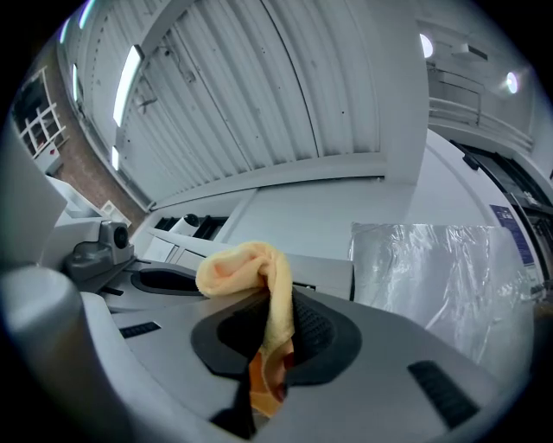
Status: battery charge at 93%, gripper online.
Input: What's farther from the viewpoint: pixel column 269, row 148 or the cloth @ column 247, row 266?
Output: pixel column 269, row 148
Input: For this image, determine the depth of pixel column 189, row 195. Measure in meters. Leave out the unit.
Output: 1.98
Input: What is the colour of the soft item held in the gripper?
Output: The soft item held in the gripper is pale yellow-orange.
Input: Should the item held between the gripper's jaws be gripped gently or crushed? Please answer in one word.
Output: Gently
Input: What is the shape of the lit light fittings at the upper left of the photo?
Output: The lit light fittings at the upper left are long and narrow strips.
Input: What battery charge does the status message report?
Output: The status message reports a battery charge of 93%.
